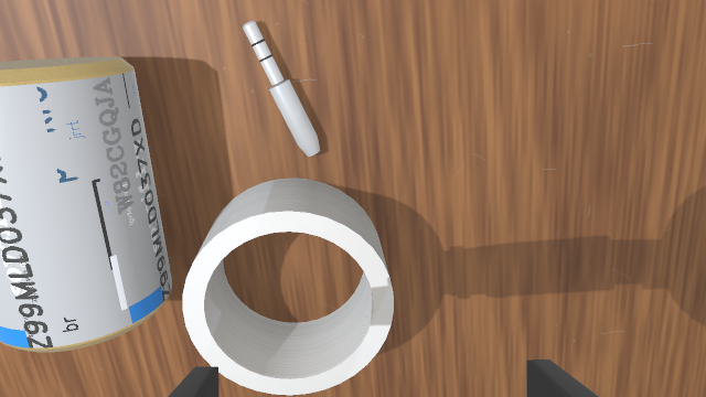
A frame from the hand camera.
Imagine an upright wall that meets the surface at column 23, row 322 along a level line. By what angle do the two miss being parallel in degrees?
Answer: About 81°.
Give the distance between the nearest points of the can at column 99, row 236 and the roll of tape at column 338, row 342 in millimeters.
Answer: About 8 millimeters.
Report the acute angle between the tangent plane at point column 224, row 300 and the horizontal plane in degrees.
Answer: About 90°.
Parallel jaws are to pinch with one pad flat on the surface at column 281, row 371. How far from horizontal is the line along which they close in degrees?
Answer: About 0°.
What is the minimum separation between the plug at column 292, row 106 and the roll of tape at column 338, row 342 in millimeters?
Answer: About 13 millimeters.
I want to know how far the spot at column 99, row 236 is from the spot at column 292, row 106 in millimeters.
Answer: About 99 millimeters.
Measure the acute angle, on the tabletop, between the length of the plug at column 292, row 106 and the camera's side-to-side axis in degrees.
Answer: About 65°.
